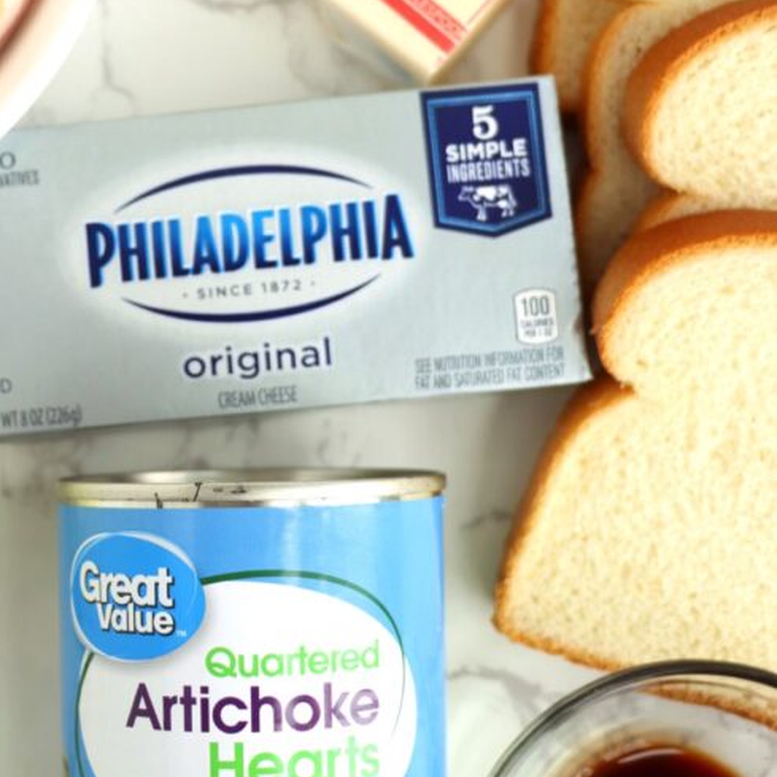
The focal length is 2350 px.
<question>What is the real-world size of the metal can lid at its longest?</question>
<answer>About 6.8 cm.</answer>
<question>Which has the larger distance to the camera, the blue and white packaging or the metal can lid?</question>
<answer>The blue and white packaging.</answer>
